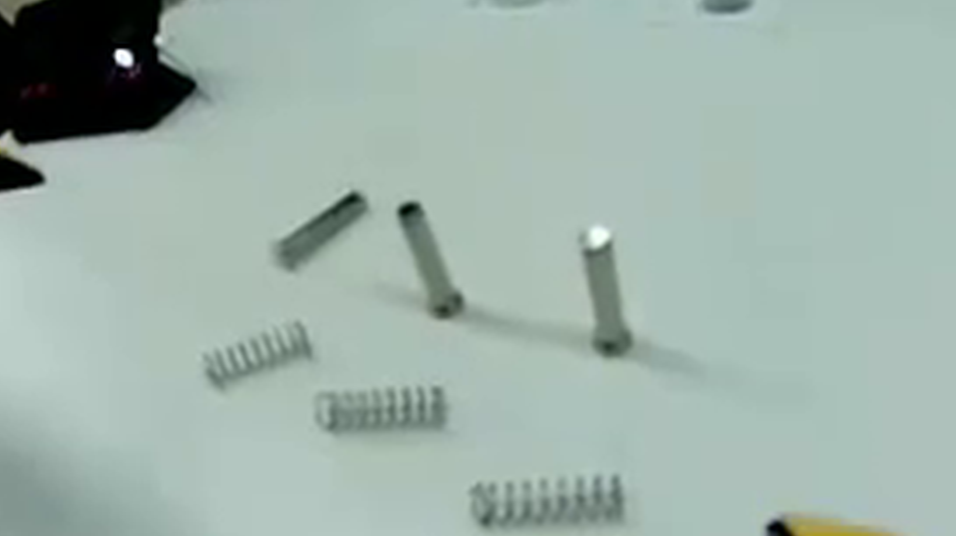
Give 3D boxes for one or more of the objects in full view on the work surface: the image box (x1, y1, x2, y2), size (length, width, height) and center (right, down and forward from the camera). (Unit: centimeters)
- metal pin: [581, 224, 634, 354]; [1.4, 0.6, 5.6]; [4.9, 1.3, 27.4] cm

